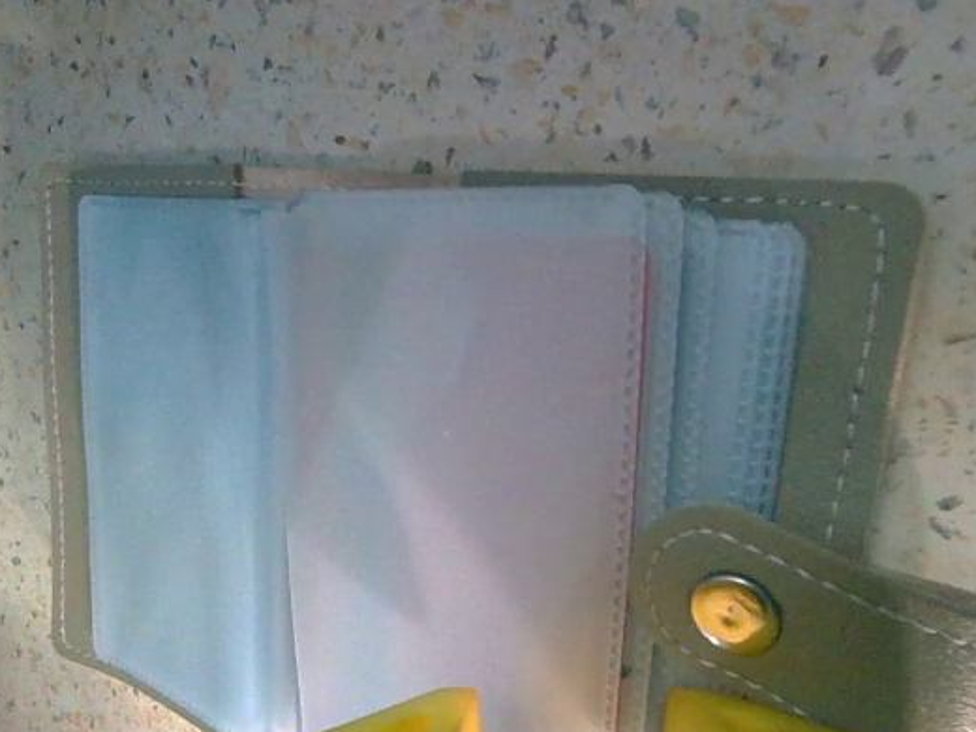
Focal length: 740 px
Within the frame, could more equal-width items be lined up side by side to the right of the tab clasp near (843,644) than to its left?
No
Which side edge, right or left, would the card holder near (843,335) leave the frame through if it took the shortest horizontal path out?
Right
